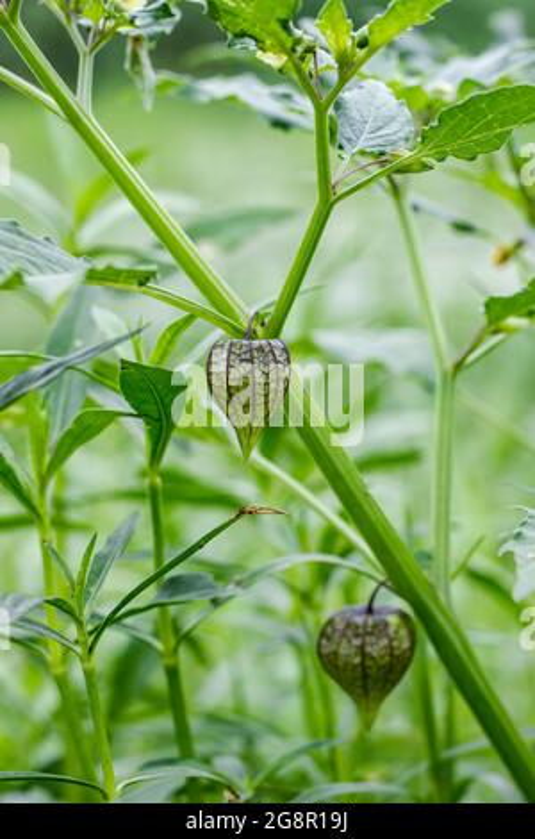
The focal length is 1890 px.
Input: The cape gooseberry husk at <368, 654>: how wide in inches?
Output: 1.0
